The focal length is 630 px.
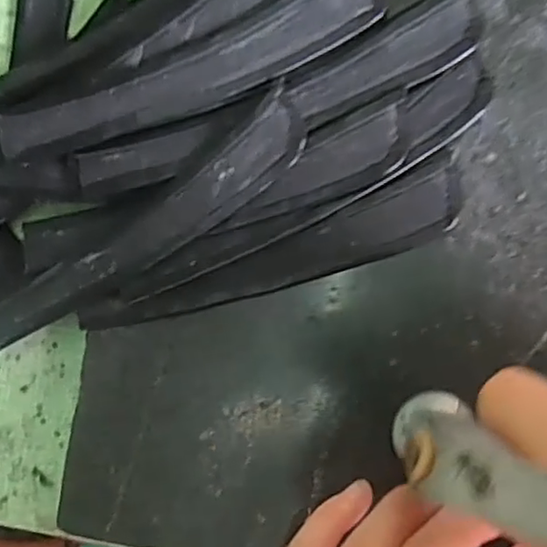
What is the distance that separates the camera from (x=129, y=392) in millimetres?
251

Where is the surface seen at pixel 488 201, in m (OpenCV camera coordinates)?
(0.082, -0.027, 0.246)

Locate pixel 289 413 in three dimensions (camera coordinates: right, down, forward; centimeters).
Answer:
(0.6, 5.6, 24.3)

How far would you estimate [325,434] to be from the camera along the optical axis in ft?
0.789

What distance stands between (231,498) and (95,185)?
0.136 m

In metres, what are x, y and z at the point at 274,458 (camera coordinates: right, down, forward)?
(0.000, 0.073, 0.241)

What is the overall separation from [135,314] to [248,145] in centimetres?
8.0

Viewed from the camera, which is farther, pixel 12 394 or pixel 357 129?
pixel 12 394

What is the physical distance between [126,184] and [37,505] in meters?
0.148

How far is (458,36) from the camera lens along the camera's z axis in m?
0.248

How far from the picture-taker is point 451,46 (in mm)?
248

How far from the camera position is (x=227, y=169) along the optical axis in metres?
0.247

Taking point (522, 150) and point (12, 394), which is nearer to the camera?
point (522, 150)

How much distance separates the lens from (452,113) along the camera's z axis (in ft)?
0.810

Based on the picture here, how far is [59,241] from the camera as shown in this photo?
26.3cm

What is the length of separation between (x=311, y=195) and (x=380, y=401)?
0.084m

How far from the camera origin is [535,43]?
253 millimetres

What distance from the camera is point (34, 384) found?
279 millimetres

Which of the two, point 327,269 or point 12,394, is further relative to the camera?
point 12,394

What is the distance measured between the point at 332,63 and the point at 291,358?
11.4cm

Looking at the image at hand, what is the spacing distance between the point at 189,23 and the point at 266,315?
0.116 meters
